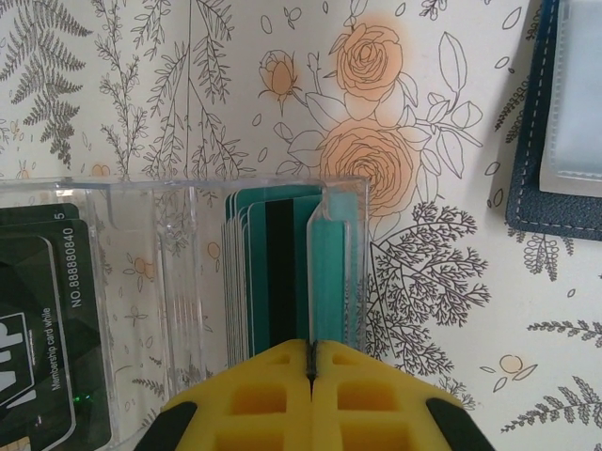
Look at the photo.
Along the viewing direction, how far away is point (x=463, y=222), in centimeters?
~13.3 cm
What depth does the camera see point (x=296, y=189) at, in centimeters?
~12.2 cm
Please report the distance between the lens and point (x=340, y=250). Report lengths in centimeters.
~13.4 cm
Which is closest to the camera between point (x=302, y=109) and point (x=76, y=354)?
point (x=76, y=354)
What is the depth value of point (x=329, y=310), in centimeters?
~13.2 cm
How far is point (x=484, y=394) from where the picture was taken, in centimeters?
~13.9 cm
